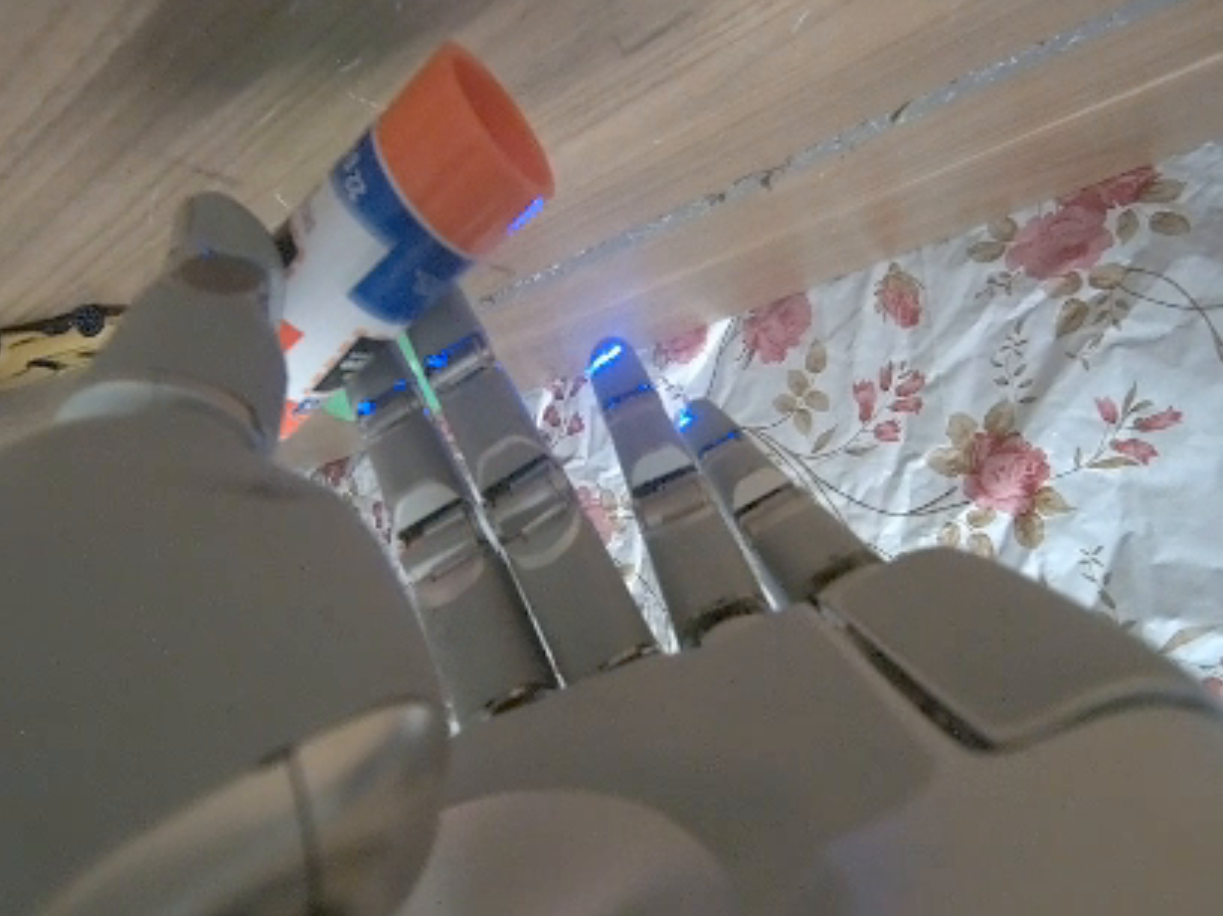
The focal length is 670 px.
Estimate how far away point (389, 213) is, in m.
0.10
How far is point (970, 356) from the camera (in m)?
0.50
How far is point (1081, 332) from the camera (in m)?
0.46
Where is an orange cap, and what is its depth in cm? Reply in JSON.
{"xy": [457, 144], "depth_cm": 10.0}
